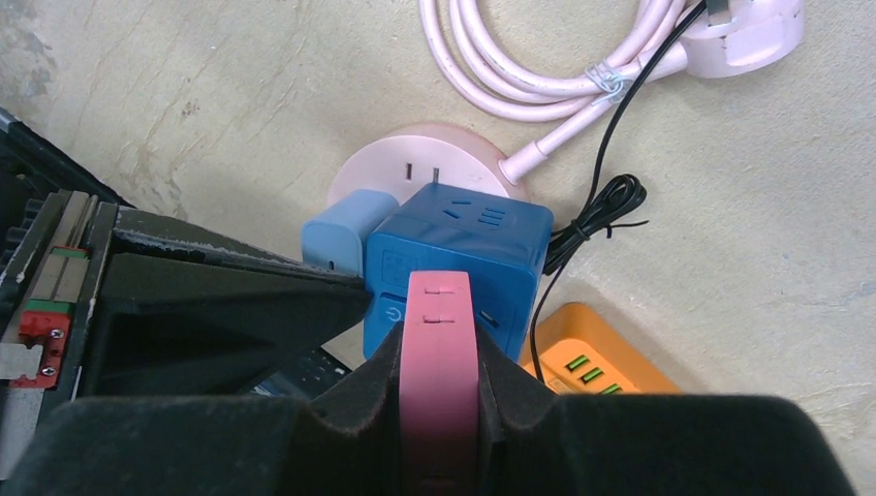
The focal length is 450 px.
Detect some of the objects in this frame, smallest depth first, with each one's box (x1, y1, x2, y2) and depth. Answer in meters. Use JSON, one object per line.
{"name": "pink round power strip", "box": [399, 272, 479, 495], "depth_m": 0.092}
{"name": "black cable", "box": [529, 0, 707, 383], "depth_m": 0.194}
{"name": "pink round power strip", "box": [327, 123, 528, 206], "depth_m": 0.198}
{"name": "orange power strip", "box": [520, 303, 681, 394], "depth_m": 0.213}

